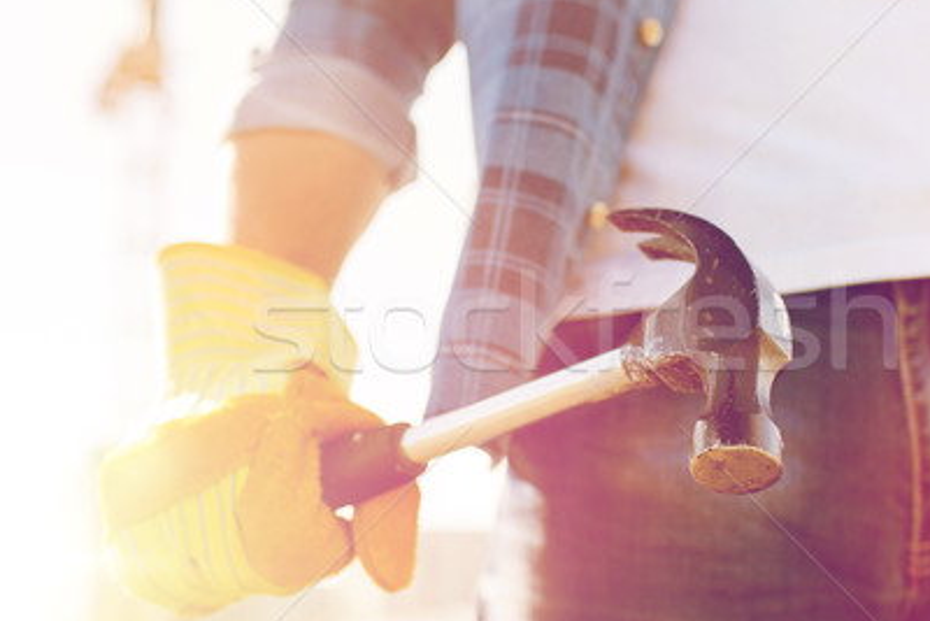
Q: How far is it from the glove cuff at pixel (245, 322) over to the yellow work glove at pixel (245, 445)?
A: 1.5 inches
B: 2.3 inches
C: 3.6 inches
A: C
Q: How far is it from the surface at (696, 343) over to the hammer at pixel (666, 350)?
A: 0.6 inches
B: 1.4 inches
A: A
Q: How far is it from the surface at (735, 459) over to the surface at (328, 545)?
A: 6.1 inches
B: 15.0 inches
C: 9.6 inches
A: C
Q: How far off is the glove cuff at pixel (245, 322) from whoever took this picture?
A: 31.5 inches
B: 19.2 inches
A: A
